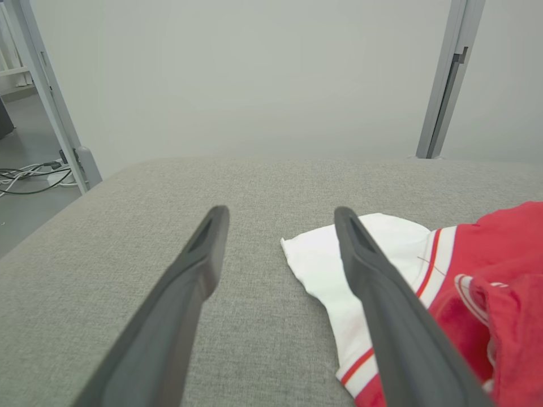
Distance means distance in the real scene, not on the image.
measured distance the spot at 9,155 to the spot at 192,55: 155.8 cm
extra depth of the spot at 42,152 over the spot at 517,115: 92.9 cm
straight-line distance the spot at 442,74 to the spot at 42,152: 189.9 cm
